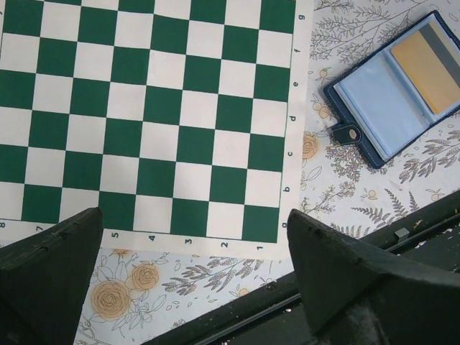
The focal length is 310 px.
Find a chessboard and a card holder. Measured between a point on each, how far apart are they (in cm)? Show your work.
Chessboard: pixel (139, 109), depth ~ 31.3 cm
Card holder: pixel (418, 79), depth ~ 32.4 cm
Offset in the image plane ~ 29.6 cm
Depth offset = 32.4 - 31.3 = 1.1 cm
Distance = sqrt(offset in the image plane**2 + depth offset**2) = sqrt(29.6**2 + 1.1**2) = 29.6 cm
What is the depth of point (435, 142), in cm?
33.7
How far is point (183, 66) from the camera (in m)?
0.317
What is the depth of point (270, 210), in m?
0.321
